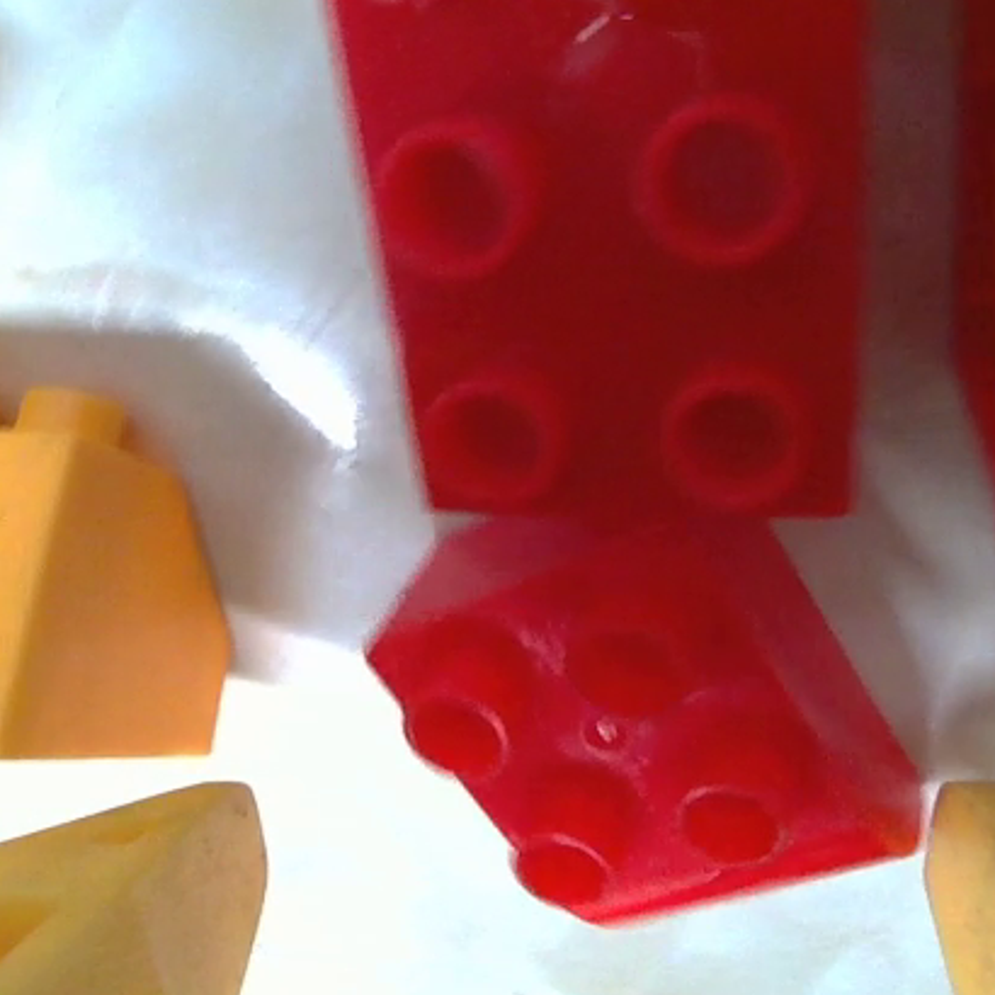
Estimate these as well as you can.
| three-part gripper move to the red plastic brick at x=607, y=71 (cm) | 0.0 right, 6.9 up and 0.9 back |
